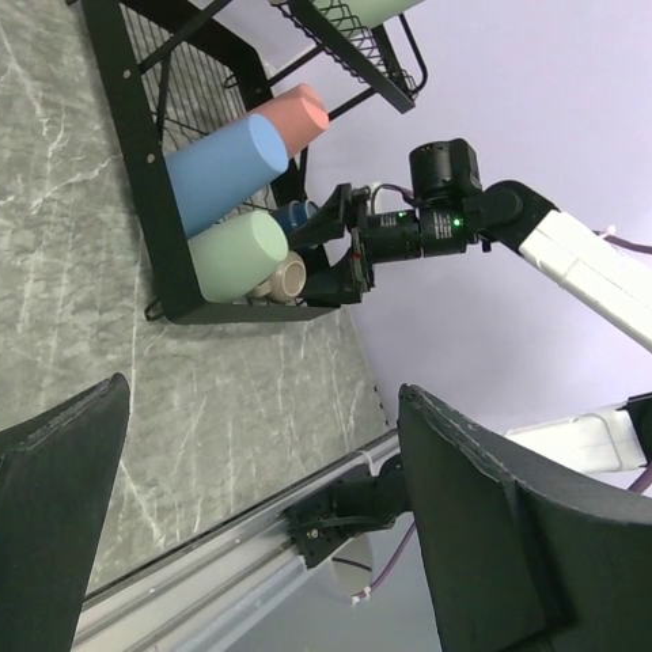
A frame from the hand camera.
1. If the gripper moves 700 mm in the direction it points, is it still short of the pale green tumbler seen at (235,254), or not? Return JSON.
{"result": false}
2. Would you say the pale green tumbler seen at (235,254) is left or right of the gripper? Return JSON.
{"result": "left"}
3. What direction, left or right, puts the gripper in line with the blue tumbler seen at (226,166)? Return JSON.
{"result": "left"}
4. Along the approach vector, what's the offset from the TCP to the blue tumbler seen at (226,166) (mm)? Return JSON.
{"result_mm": 347}
